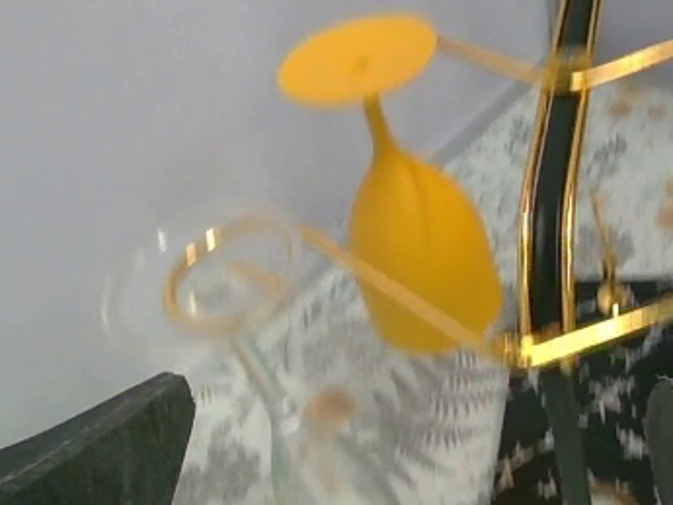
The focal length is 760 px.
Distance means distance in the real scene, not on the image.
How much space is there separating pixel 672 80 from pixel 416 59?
522mm

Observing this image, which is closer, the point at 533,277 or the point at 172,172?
the point at 533,277

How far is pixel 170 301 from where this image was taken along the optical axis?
256 mm

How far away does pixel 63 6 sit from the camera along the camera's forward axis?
0.51 meters

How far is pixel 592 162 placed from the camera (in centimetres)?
69.5

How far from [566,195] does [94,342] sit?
0.44 m

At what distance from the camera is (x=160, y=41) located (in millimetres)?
560

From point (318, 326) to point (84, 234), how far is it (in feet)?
0.65

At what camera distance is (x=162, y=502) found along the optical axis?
0.458 ft

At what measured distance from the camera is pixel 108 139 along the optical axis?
0.56 m

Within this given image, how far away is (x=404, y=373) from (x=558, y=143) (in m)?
0.33

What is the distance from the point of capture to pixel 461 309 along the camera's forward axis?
16.04 inches

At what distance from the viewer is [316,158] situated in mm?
696

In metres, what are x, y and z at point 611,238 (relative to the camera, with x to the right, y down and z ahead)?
(0.231, -0.012, 0.618)

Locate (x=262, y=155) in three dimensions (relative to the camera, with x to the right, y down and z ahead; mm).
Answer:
(-60, -81, 653)

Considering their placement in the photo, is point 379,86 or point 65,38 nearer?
point 379,86

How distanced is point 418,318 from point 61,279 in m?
0.29

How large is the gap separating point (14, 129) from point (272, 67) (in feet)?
0.67

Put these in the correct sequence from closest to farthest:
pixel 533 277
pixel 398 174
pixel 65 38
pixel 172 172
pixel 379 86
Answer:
pixel 533 277, pixel 379 86, pixel 398 174, pixel 65 38, pixel 172 172

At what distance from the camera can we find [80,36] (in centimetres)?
52.2

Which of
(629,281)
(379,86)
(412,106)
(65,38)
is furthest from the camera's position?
(412,106)

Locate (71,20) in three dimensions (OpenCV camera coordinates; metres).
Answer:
(-0.167, -0.147, 0.515)

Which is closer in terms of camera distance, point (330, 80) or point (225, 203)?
point (330, 80)
